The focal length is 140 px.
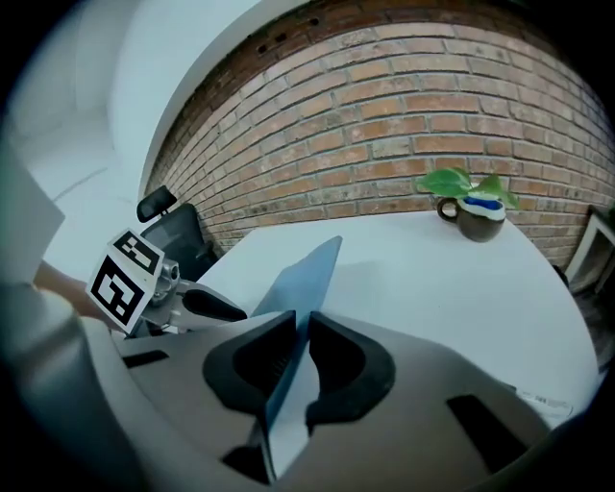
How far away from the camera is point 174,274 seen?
0.15 meters

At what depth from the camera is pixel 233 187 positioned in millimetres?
658

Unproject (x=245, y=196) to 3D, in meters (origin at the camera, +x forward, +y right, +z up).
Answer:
(0.656, -0.290, 0.216)

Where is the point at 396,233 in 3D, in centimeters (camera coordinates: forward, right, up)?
(27.7, 19.1, 1.5)

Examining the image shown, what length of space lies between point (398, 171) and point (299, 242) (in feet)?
1.19

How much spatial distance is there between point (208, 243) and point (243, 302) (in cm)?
61.7

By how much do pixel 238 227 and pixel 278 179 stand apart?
1.398 feet

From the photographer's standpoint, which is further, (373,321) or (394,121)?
(394,121)

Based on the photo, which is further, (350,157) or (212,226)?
(212,226)

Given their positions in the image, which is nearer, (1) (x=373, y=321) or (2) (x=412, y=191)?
(1) (x=373, y=321)

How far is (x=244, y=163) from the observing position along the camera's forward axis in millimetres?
556

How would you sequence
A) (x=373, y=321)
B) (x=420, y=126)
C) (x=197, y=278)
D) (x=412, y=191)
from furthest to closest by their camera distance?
(x=197, y=278) → (x=412, y=191) → (x=420, y=126) → (x=373, y=321)

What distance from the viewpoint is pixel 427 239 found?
0.23 meters

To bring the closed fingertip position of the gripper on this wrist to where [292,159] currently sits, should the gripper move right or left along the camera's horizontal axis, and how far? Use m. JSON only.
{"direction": "left", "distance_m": 0.039}

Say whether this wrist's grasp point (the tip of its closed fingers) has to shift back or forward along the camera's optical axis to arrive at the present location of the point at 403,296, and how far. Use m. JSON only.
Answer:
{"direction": "forward", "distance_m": 0.060}

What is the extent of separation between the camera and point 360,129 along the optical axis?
34.5cm

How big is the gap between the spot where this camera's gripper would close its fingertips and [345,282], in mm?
135

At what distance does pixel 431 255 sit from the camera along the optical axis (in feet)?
0.66

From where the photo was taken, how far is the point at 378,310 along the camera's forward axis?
0.17m

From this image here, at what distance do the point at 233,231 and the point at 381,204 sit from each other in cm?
81.0

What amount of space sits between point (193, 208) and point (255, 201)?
24.25 inches

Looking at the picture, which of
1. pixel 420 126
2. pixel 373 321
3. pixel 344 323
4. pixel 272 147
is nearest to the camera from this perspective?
pixel 344 323

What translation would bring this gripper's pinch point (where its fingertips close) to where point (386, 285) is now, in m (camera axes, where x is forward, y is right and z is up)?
(0.083, 0.124, -0.012)

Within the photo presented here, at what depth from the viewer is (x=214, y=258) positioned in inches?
28.95

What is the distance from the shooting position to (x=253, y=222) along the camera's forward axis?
73.8 centimetres

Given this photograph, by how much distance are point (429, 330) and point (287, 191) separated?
1.868 ft

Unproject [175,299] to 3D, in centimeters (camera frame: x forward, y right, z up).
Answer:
(13.9, -16.4, -7.3)
